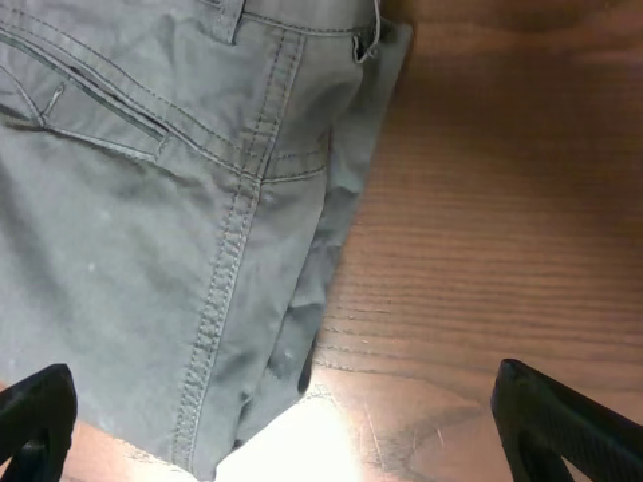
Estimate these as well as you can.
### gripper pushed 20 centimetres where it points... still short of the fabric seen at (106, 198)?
no

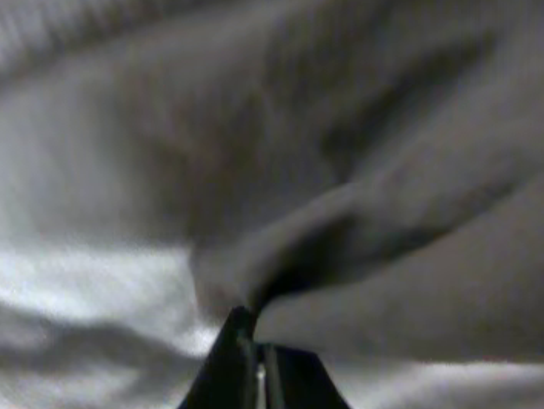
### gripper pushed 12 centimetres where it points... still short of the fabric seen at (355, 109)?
no

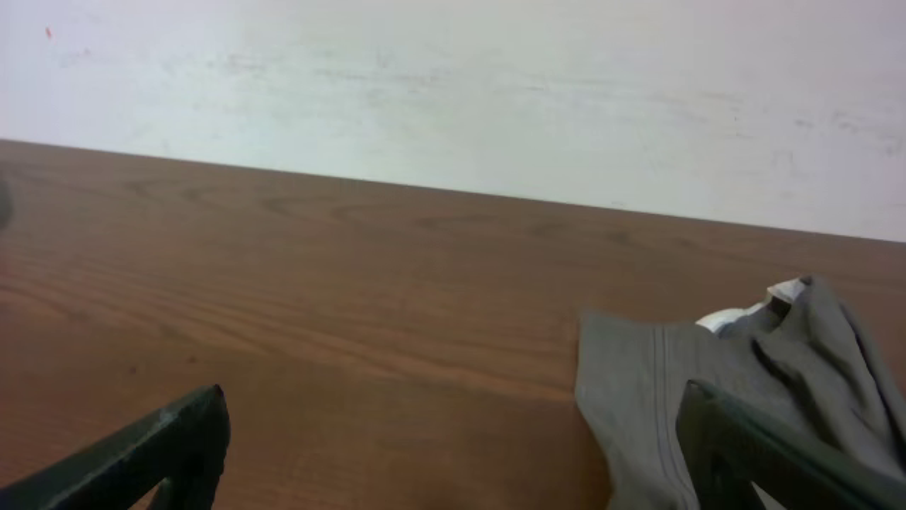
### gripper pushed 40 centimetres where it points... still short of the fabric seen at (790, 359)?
no

